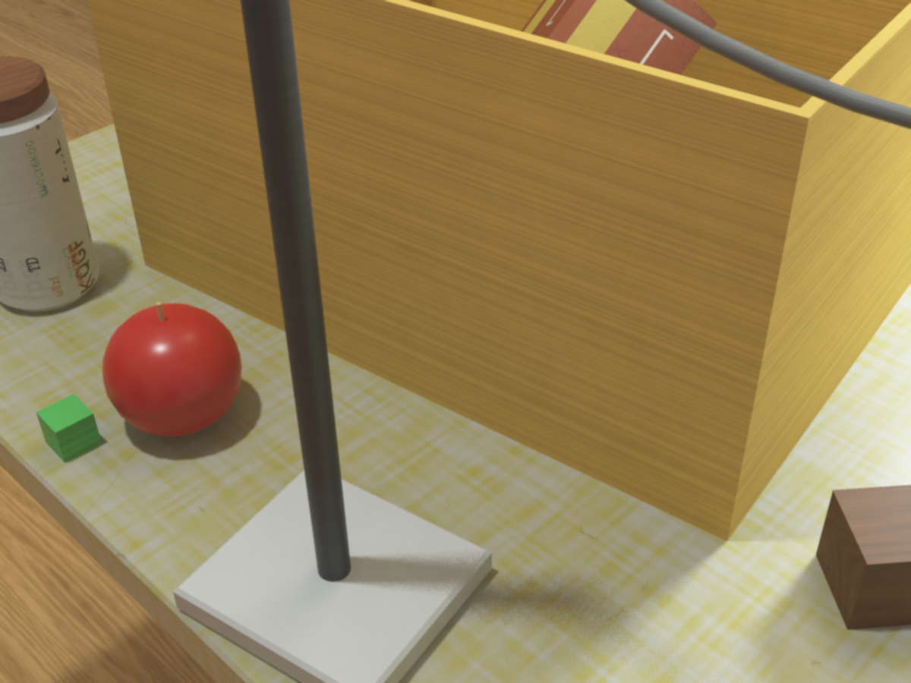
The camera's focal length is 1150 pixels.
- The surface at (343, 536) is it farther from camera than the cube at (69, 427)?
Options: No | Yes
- No
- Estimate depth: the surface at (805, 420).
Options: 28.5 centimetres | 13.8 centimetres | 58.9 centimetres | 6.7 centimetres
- 58.9 centimetres
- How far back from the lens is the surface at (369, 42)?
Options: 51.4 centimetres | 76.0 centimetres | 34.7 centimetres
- 51.4 centimetres
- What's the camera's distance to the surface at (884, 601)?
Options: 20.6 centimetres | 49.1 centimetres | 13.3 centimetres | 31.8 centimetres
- 49.1 centimetres
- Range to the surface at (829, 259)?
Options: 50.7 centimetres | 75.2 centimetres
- 50.7 centimetres
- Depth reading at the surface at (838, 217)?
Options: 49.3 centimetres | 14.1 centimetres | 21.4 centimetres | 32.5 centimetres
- 49.3 centimetres
